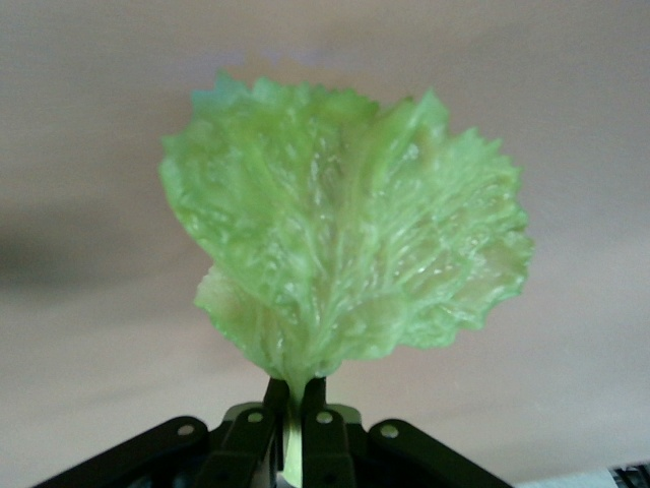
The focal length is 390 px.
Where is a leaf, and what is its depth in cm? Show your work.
Location: (344, 264)
Edge pixels: (210, 256), (498, 148)
Size in pixels = √((498 − 210)² + (256 − 148)²) = 308 px
Physical size ≈ 11.2 cm
Depth = focal length × physical size ÷ size in pixels = 390 × 11.2 ÷ 308 = 14.2 cm
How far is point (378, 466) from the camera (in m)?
0.11
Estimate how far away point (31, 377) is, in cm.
24.5
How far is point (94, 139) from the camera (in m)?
0.14
